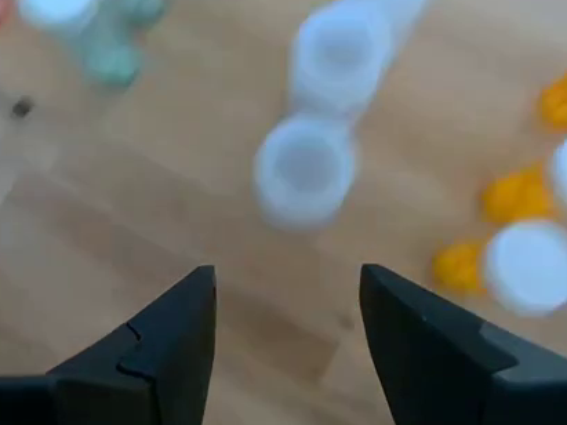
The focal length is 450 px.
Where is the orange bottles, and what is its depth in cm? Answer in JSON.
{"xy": [527, 264], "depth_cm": 12.7}
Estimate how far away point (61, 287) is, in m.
0.346
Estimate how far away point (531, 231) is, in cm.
12.9
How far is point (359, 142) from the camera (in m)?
0.204
